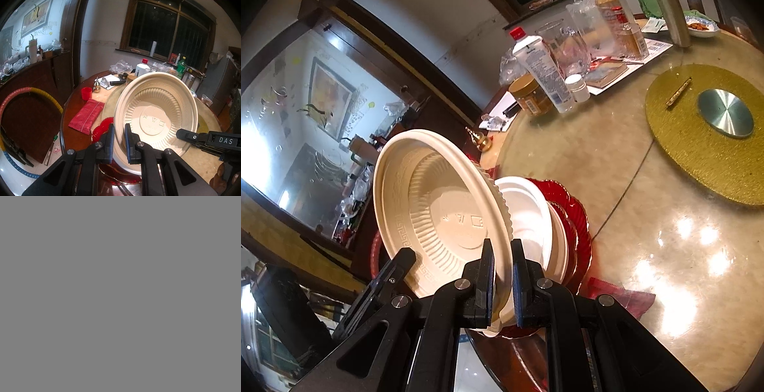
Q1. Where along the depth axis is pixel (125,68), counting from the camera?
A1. about 71.0 cm

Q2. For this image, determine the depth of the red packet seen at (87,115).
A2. about 32.8 cm

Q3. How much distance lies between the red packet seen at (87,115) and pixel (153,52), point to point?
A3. about 152.9 cm

